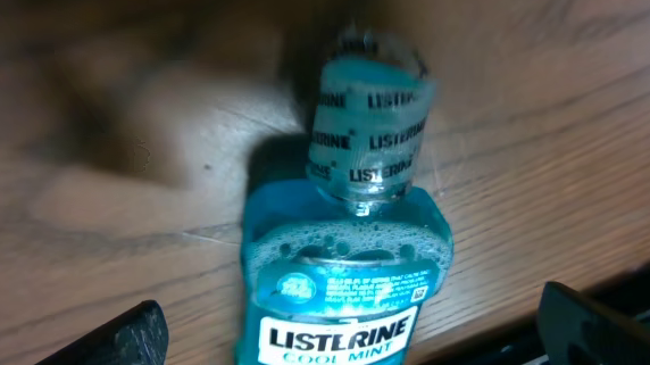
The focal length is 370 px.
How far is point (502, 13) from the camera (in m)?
0.12
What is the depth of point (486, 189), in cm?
15.4
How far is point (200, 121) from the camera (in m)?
0.12
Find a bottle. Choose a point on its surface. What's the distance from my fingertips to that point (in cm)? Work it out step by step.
Where the fingertips would meet: at (341, 326), depth ≈ 9.5 cm
Bottle: at (349, 243), depth ≈ 10.2 cm
Ahead = object depth - fingertip depth = 10.2 - 9.5 = 0.7 cm
Right of the fingertips ≈ 0.2 cm
Down from the fingertips ≈ -2.0 cm
Straight-line distance = √(ahead² + right² + down²) = √(0.7² + 0.2² + (-2.0)²) = 2.1 cm
